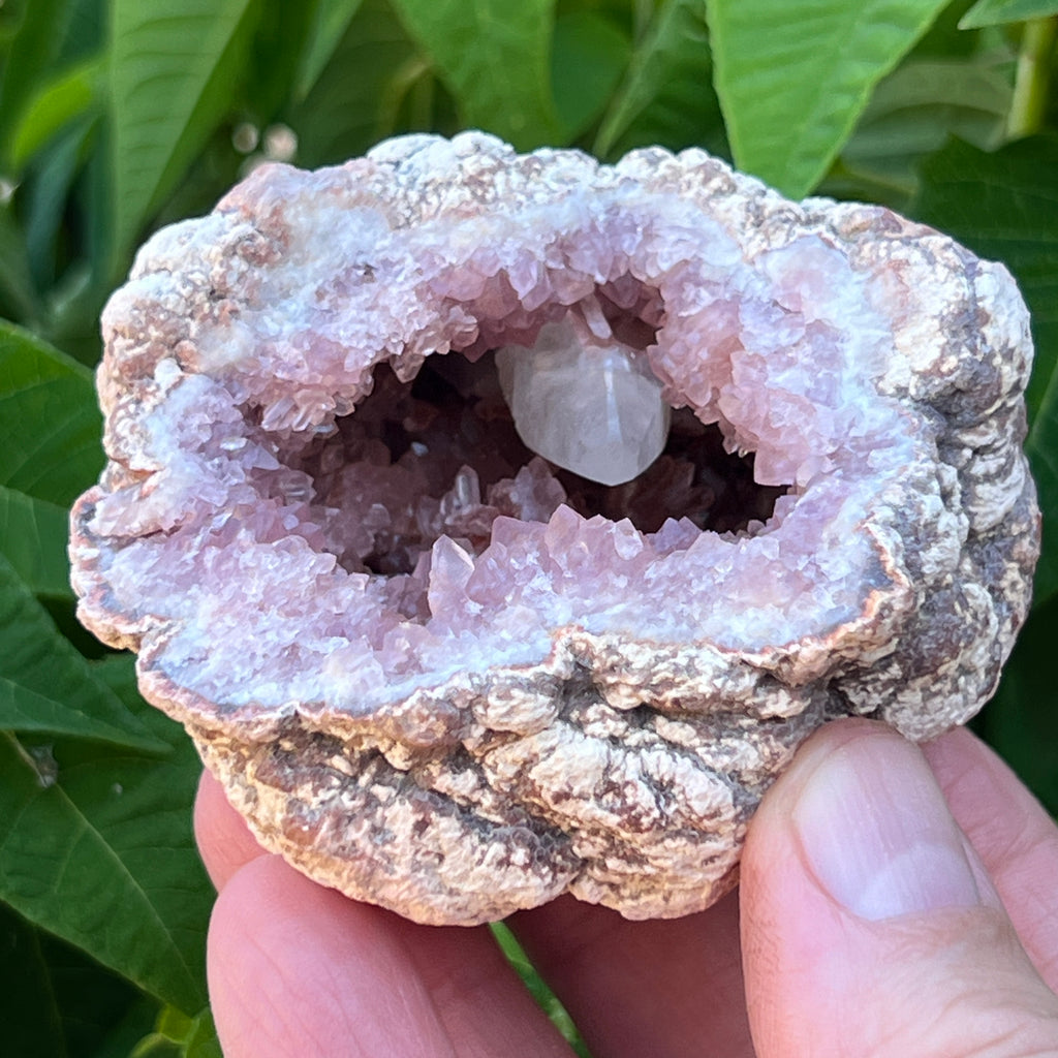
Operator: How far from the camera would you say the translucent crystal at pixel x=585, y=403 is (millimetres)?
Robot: 138
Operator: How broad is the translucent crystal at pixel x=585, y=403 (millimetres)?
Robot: 15
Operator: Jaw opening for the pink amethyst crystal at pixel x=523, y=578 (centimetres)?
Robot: 6.9
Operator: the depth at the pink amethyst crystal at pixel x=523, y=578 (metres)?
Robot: 0.124
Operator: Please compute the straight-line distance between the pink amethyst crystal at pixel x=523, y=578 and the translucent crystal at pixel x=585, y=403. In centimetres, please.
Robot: 2.0
